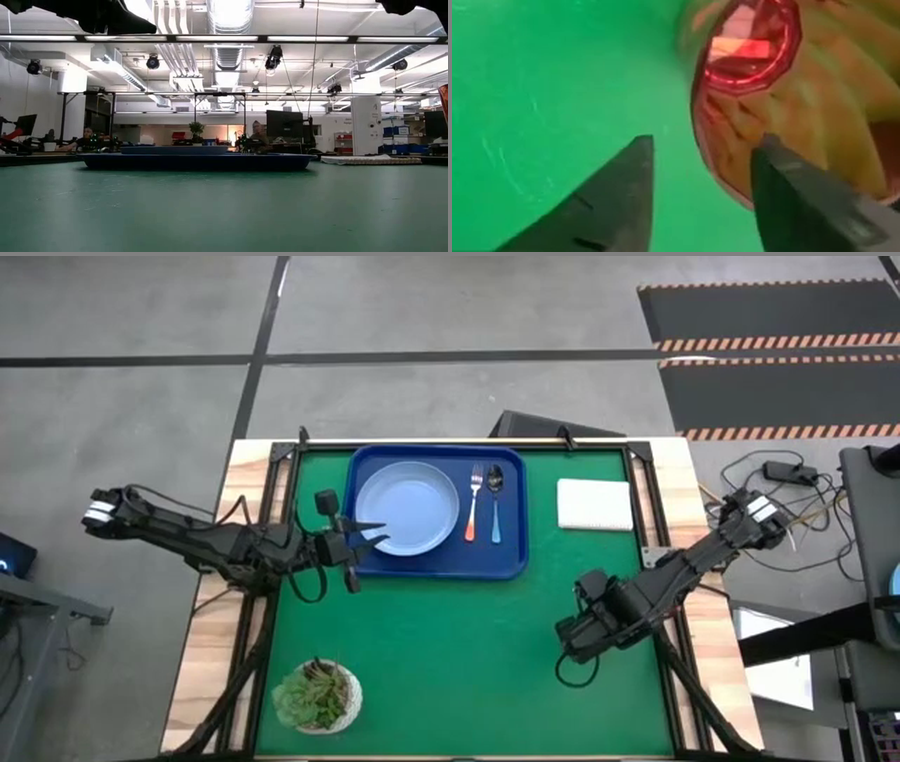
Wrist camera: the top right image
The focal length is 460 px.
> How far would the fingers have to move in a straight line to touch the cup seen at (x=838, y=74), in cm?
7.0 centimetres
